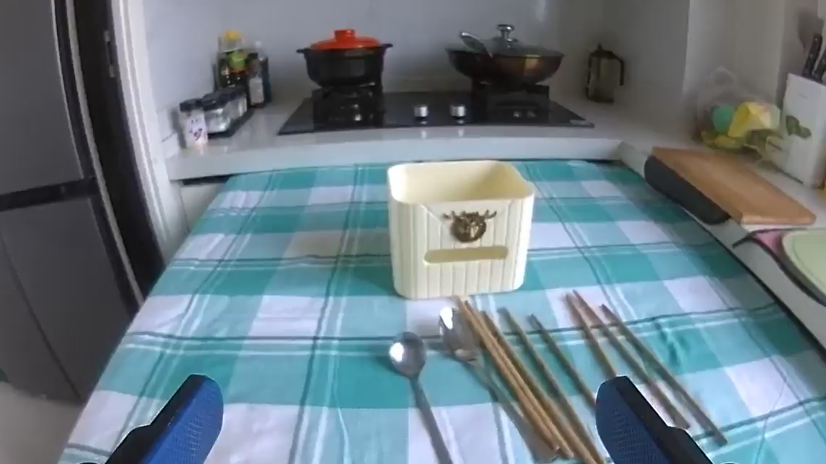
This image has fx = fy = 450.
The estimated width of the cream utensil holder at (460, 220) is 0.157 meters.
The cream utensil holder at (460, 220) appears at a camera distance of 0.473 meters.
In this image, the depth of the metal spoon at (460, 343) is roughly 0.439 meters.
